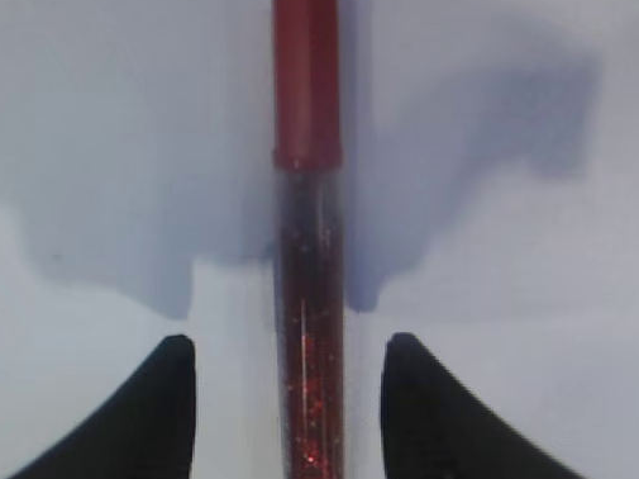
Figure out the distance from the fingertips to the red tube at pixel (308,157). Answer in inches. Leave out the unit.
1.7
